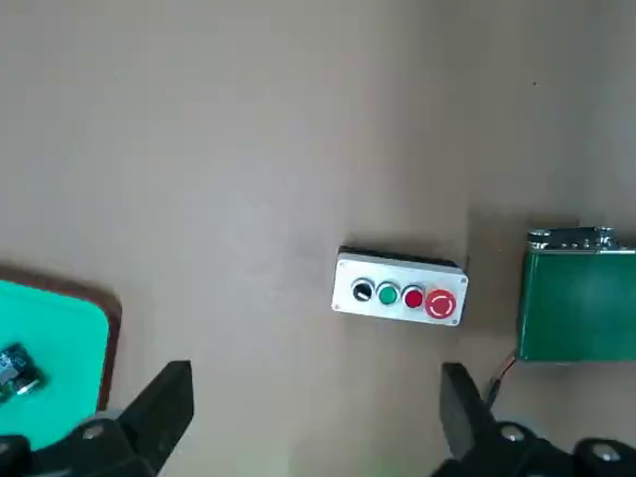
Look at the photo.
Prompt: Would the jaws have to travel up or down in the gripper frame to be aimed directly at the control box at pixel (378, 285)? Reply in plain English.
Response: In the gripper's own frame, pointing straight at the control box at pixel (378, 285) requires the gripper to move down.

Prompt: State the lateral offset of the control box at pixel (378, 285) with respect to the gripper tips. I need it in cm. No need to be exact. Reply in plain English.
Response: The horizontal offset in the image from the tool tip to the control box at pixel (378, 285) is 5 centimetres to the right.

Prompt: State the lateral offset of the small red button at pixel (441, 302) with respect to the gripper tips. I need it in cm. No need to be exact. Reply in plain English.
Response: The horizontal offset in the image from the tool tip to the small red button at pixel (441, 302) is 13 centimetres to the right.

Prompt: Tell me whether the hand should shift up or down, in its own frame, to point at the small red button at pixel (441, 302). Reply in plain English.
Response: In the gripper's own frame, pointing straight at the small red button at pixel (441, 302) requires the gripper to move down.

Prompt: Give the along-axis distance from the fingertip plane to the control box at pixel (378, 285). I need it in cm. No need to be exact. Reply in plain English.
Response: Along the tool axis, the control box at pixel (378, 285) sits beyond the tool tip by 39 centimetres.

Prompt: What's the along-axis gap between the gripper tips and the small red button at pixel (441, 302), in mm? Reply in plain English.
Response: The gripper's remaining advance to be level with the small red button at pixel (441, 302) is 375 millimetres.

